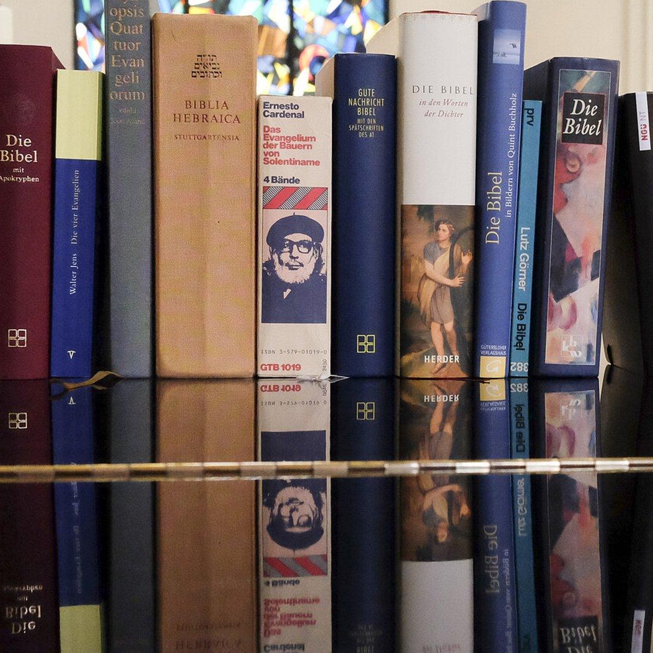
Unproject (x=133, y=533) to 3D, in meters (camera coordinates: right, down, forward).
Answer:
(-0.06, 0.06, 0.27)

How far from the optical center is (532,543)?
0.27m

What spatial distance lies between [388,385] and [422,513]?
382mm

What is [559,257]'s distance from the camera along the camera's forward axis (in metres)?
0.75

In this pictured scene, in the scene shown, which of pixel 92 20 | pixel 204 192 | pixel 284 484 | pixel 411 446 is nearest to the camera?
pixel 284 484

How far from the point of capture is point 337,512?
30 cm

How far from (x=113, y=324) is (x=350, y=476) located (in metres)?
0.39

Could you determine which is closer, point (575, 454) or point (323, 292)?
point (575, 454)

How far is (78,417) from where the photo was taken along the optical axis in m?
0.49

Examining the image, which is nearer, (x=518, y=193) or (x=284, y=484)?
(x=284, y=484)

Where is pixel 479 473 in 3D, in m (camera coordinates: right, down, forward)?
(0.06, 0.06, 0.36)

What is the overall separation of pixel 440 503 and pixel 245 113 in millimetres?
468

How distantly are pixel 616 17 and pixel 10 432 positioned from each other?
4.64m

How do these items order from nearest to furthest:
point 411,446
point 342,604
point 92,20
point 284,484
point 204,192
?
1. point 342,604
2. point 284,484
3. point 411,446
4. point 204,192
5. point 92,20

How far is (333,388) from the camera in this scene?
656mm

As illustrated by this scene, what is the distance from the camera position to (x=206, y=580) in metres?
0.24

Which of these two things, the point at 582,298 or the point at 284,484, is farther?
the point at 582,298

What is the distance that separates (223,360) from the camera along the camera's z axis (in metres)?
0.71

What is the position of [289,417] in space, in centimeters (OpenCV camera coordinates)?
(-2, 5, 50)

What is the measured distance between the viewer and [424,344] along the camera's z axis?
72 cm

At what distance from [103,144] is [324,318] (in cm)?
21

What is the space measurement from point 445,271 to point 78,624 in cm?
54

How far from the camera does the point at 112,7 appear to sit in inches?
27.5
